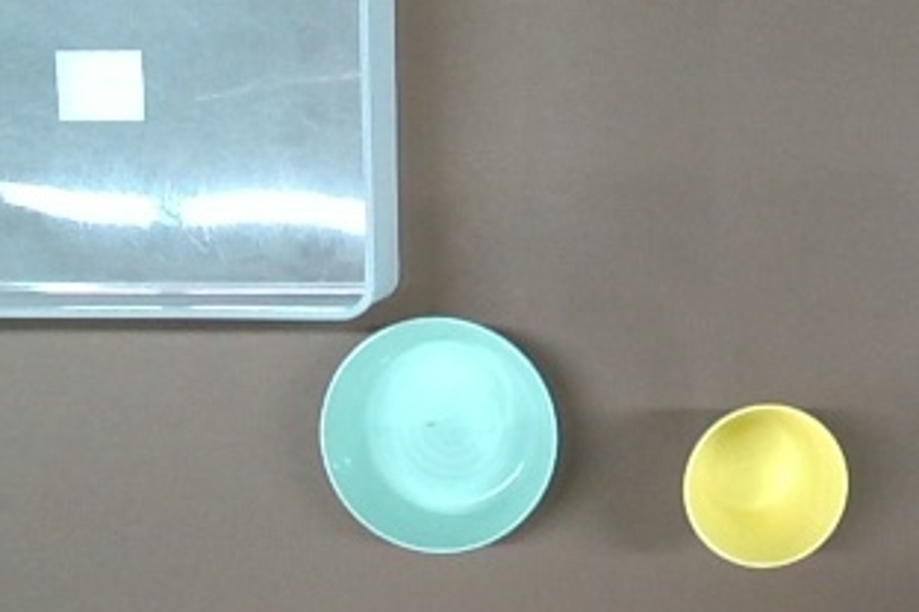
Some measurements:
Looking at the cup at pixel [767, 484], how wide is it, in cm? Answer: 8.3
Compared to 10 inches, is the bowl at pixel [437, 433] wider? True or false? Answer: false
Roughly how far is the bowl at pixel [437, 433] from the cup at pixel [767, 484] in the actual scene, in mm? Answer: 178
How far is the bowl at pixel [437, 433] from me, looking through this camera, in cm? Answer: 61.7
